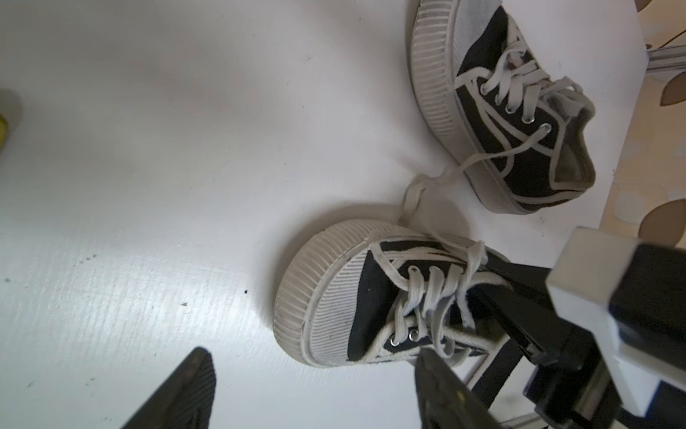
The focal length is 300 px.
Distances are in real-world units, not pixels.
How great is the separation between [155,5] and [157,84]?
3.4 cm

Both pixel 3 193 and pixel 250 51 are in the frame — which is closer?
pixel 3 193

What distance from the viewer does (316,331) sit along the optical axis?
0.186m

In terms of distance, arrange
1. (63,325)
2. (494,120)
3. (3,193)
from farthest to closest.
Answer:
(494,120) > (63,325) > (3,193)

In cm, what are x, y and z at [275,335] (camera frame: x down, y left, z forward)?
(7.6, 4.6, 19.9)

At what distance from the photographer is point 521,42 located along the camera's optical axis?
0.235 m

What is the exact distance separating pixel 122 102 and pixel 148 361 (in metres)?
0.133

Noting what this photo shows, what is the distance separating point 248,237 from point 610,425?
22.2cm

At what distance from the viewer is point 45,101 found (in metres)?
0.112

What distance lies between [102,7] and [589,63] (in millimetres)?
597

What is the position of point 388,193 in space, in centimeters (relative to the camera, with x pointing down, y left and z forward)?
(-1.7, -3.7, 25.3)

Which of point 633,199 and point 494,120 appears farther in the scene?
point 633,199

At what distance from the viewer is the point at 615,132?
0.601m

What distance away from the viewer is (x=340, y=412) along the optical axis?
272 millimetres

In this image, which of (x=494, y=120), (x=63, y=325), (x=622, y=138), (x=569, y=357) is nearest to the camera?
(x=63, y=325)

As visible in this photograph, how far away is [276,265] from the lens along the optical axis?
200 millimetres

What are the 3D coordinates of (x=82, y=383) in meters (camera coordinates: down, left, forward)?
(0.082, 0.135, 0.144)

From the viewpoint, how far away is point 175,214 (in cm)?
15.4

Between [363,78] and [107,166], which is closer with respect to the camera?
[107,166]

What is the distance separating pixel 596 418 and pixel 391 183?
17.6cm

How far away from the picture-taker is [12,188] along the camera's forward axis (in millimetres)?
112

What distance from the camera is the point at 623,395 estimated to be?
0.561ft

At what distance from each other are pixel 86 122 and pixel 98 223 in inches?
1.78
